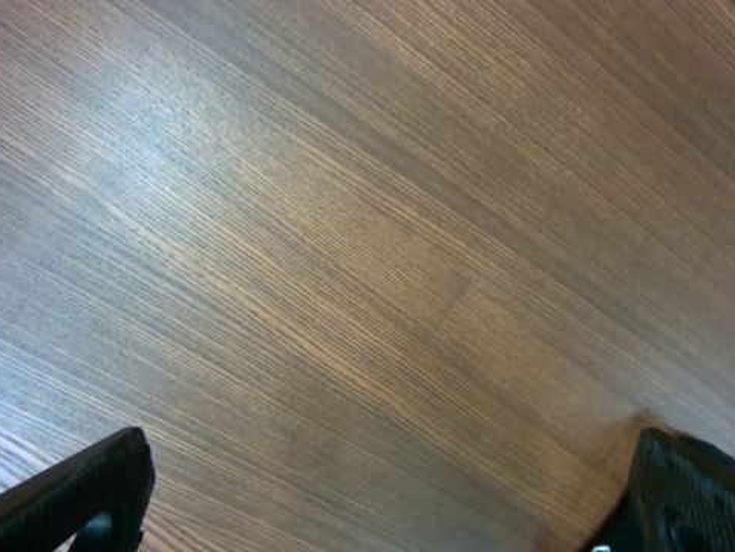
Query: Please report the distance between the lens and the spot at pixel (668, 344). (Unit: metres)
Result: It's about 0.349 metres away.
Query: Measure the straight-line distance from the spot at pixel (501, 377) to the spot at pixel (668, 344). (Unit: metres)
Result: I get 0.133 metres.
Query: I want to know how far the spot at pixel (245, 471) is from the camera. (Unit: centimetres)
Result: Somewhere near 30.2 centimetres.
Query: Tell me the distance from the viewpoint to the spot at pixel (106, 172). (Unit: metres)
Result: The camera is 0.281 metres from the spot at pixel (106, 172).
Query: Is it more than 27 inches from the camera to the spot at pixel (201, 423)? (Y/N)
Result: N
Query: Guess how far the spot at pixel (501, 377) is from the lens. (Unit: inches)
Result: 12.9 inches, roughly.
